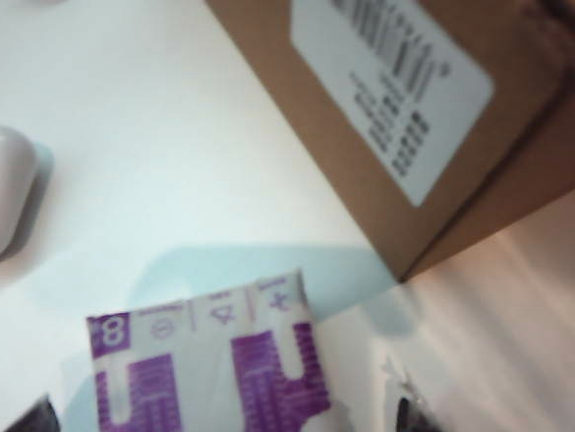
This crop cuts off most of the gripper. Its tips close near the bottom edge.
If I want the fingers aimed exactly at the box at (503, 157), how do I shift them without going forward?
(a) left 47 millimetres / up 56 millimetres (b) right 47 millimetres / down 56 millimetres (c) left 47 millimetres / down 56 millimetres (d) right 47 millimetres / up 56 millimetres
(d) right 47 millimetres / up 56 millimetres
